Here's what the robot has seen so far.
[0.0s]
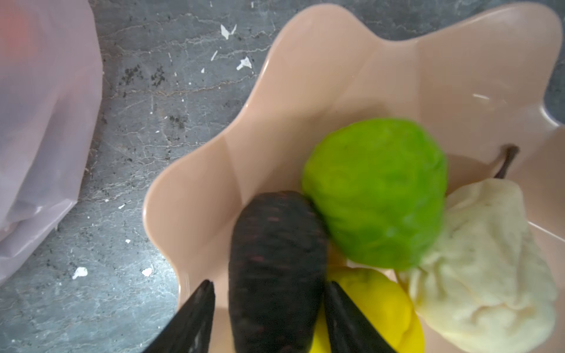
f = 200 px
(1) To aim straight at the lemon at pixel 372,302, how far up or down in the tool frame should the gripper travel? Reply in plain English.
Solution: A correction of 0.4 inches down.
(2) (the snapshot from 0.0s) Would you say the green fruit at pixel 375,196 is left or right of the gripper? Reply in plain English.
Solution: The answer is right.
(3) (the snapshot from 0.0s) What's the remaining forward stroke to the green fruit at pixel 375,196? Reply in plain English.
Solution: 0.6 inches or so.
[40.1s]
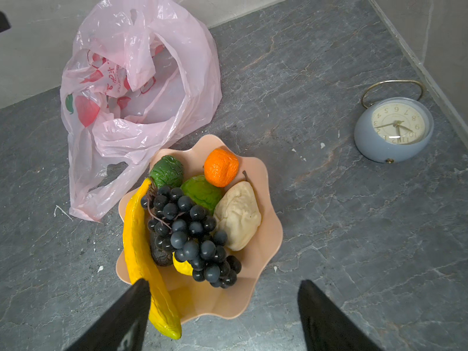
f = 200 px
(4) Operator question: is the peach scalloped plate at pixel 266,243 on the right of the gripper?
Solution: Yes
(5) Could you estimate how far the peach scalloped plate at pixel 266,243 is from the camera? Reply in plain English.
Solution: I'd say 10.1 inches.
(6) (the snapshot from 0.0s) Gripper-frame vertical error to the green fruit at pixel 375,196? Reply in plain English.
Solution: About 1.5 inches up.
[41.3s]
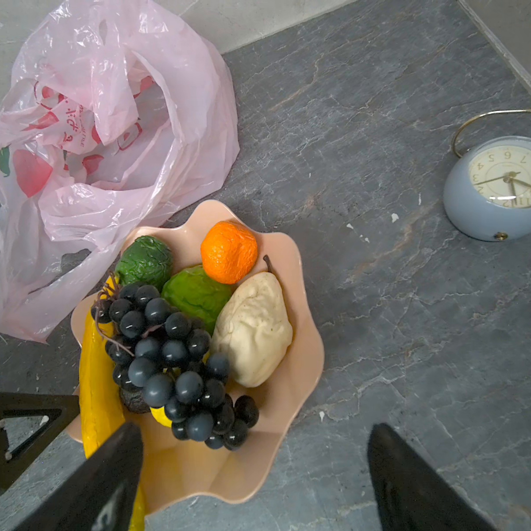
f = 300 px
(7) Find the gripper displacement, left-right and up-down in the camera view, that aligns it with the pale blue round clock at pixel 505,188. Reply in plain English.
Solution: 8.7 inches to the right and 1.1 inches up in the end effector's frame.
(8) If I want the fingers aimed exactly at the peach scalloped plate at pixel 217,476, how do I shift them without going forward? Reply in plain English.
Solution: Move 1.1 inches to the left and 6.1 inches down to align with the peach scalloped plate at pixel 217,476.
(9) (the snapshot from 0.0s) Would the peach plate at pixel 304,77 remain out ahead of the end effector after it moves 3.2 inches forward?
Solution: No
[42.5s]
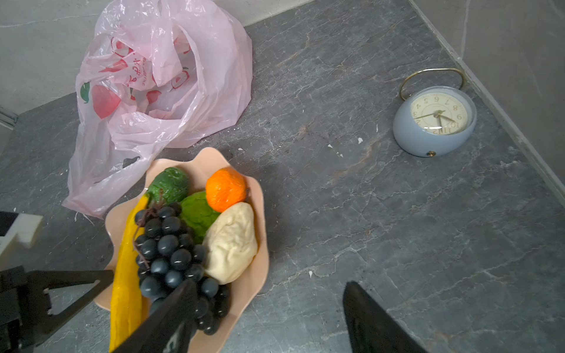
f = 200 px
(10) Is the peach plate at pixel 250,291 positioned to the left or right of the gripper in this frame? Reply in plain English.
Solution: The answer is left.
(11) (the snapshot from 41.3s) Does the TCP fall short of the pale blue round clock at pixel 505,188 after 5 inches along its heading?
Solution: Yes
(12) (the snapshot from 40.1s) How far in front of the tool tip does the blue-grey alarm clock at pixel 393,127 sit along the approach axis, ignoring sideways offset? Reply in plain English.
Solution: That'd be 8.3 inches.
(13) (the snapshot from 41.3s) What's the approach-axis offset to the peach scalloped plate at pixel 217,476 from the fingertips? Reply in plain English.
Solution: Estimated 3.0 inches.
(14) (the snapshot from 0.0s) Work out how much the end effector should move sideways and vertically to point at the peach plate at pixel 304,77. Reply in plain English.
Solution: Shift it 0.7 inches to the right and 3.3 inches up.
